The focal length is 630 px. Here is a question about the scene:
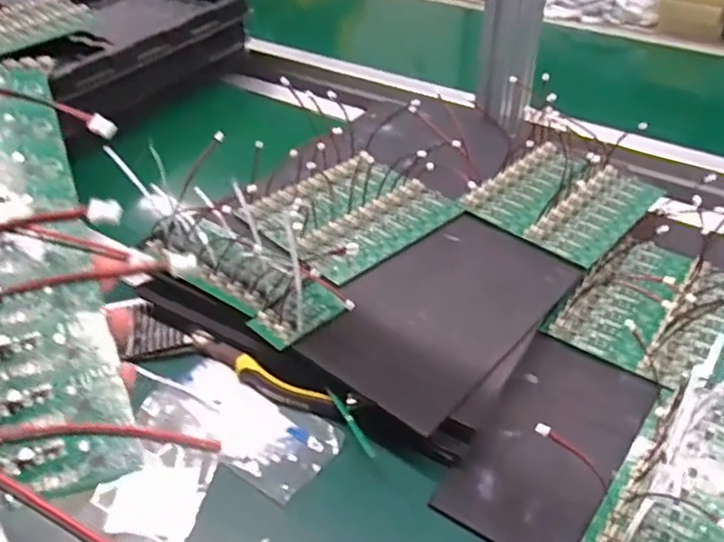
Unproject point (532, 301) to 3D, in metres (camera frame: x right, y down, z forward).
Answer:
(0.157, 0.029, 0.581)

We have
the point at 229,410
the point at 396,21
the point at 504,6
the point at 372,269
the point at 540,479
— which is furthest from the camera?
the point at 396,21

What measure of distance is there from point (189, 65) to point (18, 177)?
29.72 inches

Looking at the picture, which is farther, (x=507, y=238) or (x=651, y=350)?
(x=507, y=238)

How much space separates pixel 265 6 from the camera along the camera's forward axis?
5.566 ft

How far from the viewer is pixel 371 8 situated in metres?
1.471

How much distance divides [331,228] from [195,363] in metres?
0.191

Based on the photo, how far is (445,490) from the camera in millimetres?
481

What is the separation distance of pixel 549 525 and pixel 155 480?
29.9 cm

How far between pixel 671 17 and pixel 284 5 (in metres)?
0.938

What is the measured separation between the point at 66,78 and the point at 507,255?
0.601 m

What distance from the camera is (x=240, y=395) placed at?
55.4 cm

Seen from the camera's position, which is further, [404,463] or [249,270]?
[249,270]

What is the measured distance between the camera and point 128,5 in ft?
3.384

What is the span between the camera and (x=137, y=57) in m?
0.884

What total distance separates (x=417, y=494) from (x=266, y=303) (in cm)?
21.1

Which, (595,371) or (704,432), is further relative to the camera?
(595,371)

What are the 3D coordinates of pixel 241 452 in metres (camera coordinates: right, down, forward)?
(-0.097, 0.146, 0.507)

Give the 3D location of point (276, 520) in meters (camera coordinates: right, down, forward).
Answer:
(-0.064, 0.186, 0.470)

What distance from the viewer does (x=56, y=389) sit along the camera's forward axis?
0.243 meters

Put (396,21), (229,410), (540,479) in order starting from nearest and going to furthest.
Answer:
(540,479)
(229,410)
(396,21)

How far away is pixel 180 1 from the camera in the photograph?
1.063 metres

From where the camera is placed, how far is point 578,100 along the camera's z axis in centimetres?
137.2
